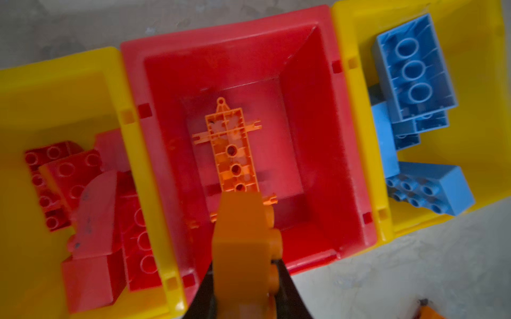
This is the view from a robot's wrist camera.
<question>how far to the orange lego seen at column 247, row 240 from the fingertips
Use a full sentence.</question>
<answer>Right now, the orange lego seen at column 247, row 240 is 0.041 metres from the gripper tips.</answer>
